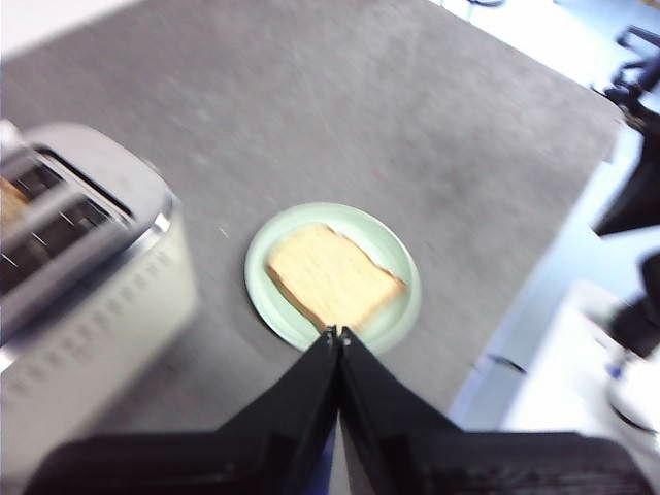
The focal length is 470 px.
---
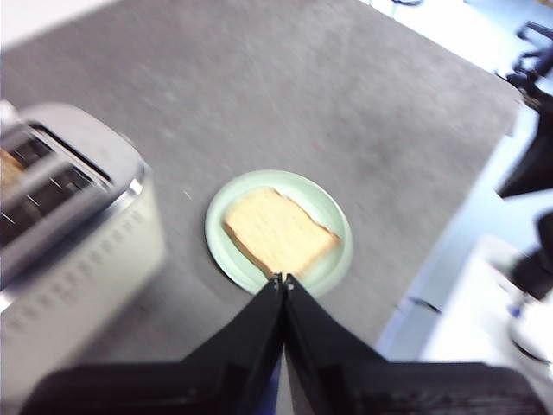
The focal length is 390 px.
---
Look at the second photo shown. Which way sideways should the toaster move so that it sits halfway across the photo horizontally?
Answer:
Right.
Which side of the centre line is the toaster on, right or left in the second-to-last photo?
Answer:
Left.
